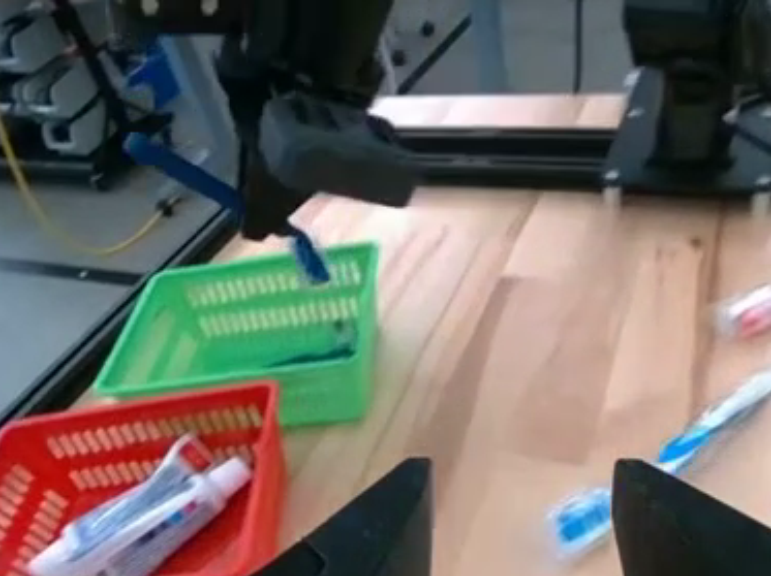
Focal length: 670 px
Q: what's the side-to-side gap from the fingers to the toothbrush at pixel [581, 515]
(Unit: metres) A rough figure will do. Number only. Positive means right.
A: 0.04
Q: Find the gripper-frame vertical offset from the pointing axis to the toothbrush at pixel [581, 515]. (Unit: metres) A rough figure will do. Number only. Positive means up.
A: -0.11
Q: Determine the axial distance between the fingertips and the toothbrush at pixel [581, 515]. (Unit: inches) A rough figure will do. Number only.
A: 7
